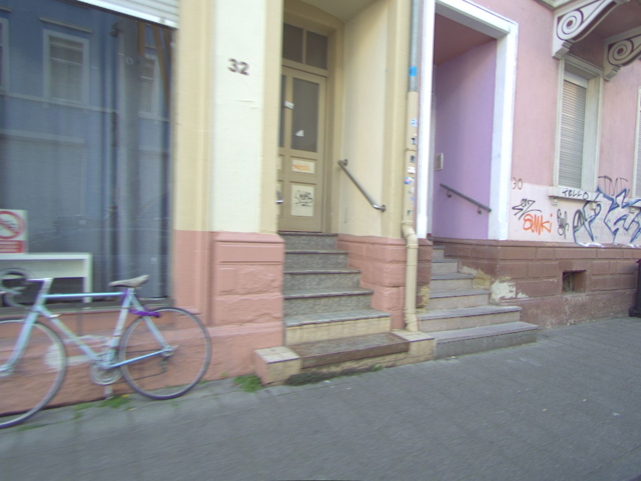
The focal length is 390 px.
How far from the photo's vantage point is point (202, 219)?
3331 mm

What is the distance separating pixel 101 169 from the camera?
3.57 m

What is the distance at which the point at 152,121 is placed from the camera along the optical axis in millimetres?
3757

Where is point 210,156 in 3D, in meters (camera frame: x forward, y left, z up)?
(3.34, 0.94, 0.68)

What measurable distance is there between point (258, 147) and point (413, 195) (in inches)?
75.5

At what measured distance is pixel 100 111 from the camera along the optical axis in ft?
11.6

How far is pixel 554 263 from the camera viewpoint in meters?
6.05

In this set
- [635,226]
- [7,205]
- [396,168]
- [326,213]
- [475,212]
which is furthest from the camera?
[635,226]

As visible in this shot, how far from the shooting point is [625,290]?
7.12 metres

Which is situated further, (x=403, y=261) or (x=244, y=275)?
(x=403, y=261)

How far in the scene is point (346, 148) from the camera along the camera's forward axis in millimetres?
5103

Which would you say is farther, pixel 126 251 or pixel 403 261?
pixel 403 261

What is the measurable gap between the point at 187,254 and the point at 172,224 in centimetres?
29

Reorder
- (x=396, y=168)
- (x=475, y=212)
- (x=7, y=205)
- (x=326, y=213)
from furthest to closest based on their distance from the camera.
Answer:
1. (x=475, y=212)
2. (x=326, y=213)
3. (x=396, y=168)
4. (x=7, y=205)

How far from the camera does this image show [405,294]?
4372 millimetres

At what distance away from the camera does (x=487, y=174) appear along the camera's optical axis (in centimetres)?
547

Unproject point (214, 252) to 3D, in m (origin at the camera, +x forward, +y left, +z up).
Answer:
(3.39, 0.91, -0.10)

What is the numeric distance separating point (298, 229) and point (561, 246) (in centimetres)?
417

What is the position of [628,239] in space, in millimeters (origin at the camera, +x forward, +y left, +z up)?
(7428, -5788, 23)

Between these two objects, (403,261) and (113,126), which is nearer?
(113,126)

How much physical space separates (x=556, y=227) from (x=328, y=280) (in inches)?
155

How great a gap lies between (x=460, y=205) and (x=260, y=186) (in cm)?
351

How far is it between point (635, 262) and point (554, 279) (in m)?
2.28
